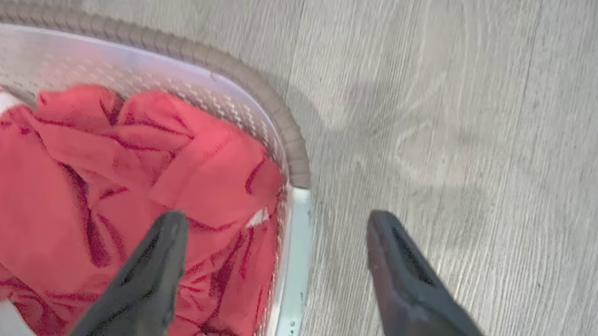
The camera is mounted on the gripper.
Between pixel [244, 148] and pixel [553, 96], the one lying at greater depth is pixel [553, 96].
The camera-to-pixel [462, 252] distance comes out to thirty-six centimetres.
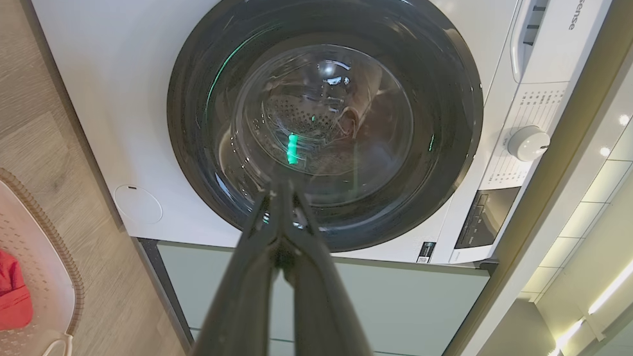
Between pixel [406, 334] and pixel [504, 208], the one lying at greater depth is pixel [406, 334].
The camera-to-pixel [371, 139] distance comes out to fifty-four centimetres.
